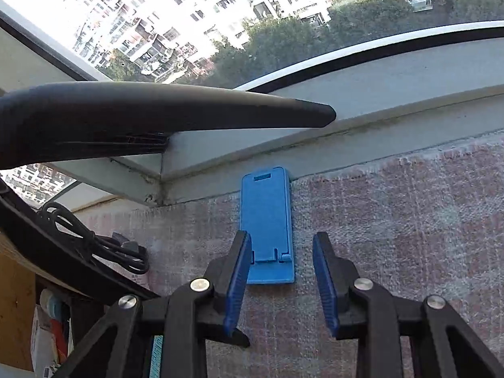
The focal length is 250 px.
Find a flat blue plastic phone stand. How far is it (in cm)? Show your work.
Pixel: (267, 211)
Edge pixels: (262, 170), (269, 284)
Size in pixels = sqrt((269 - 262)^2 + (284 - 170)^2) = 114 px
Actual size: about 7.7 cm
Distance from the camera = focal length * actual size / size in pixels = 250 * 7.7 / 114 = 16.9 cm
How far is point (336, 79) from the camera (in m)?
0.151
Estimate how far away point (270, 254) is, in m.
0.146
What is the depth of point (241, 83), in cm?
18.3
